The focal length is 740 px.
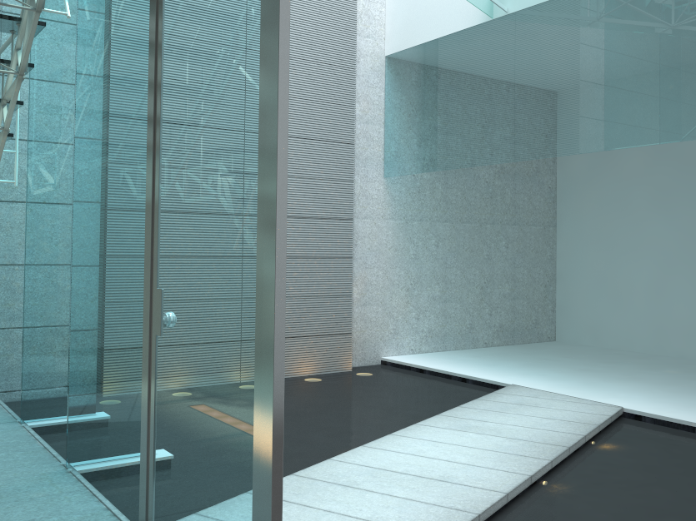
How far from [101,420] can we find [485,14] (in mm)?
4067

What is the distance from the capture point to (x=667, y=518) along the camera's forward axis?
277cm

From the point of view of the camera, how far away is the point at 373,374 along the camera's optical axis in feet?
19.4

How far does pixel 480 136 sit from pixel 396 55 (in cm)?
132

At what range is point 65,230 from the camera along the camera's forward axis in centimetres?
325

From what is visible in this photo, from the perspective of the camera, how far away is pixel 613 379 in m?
5.42

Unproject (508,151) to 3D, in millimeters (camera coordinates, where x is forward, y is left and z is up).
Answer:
(5230, -1146, 779)

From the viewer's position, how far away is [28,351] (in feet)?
12.5

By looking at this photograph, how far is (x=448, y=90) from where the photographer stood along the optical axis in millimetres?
5749

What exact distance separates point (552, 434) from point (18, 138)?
3.29m

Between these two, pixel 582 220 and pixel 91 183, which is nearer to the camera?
pixel 91 183

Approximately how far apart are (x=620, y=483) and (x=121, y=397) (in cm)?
209

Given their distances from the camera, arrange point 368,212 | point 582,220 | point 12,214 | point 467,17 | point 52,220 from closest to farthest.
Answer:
1. point 52,220
2. point 12,214
3. point 467,17
4. point 368,212
5. point 582,220

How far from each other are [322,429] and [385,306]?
2485mm

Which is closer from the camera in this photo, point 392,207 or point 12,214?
point 12,214

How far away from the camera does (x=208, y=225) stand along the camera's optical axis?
6.50 ft

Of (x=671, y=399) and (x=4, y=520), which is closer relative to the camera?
(x=4, y=520)

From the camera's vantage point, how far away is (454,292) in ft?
22.8

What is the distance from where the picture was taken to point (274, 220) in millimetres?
1665

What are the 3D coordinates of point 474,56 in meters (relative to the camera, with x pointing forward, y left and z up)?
(5.51, -0.96, 1.55)

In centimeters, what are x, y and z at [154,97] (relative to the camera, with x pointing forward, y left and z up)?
(232, 61, 51)

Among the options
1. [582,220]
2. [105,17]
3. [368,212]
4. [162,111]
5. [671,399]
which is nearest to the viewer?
[162,111]

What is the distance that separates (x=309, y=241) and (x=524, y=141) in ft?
6.01
